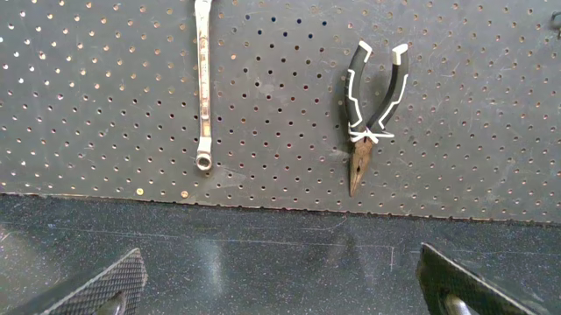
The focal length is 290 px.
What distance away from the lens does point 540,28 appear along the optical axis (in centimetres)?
28.4

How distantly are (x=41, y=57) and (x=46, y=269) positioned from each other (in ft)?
0.68

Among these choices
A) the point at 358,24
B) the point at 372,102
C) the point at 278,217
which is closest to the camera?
the point at 358,24

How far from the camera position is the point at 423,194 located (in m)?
0.34

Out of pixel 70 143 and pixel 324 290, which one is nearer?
pixel 324 290

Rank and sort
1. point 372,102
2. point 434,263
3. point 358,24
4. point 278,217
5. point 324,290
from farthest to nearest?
point 278,217 → point 372,102 → point 358,24 → point 324,290 → point 434,263

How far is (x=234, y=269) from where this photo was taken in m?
0.27

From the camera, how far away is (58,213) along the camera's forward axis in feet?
1.01

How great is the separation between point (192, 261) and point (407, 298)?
19.8 cm

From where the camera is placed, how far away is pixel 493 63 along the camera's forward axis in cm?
29.3

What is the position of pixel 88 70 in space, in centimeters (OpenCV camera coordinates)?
(-19.2, -9.1, 29.0)

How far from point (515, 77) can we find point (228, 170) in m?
0.32

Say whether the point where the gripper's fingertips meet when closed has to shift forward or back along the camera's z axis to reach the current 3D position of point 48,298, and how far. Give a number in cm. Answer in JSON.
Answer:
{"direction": "back", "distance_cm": 2.9}

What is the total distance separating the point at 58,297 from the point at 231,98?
25.3cm

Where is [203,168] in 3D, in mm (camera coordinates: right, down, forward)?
(-78, 11, 313)

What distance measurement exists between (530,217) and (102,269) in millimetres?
453

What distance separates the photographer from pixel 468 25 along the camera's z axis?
0.931 ft

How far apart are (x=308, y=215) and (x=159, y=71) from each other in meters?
0.23

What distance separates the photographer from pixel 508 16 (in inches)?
11.08

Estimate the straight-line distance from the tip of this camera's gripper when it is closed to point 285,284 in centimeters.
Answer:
17.6

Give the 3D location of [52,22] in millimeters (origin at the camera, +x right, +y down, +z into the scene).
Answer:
(-219, -134, 277)

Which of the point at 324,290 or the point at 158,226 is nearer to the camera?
the point at 324,290

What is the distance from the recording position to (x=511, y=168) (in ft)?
1.07

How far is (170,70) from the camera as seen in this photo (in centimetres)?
29.2

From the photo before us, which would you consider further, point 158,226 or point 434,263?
point 158,226

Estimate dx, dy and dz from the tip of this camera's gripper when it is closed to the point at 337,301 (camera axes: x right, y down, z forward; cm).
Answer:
(5.3, 8.8, 14.7)

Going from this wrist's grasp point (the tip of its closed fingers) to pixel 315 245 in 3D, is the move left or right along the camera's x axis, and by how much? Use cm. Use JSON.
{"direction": "right", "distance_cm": 4.2}
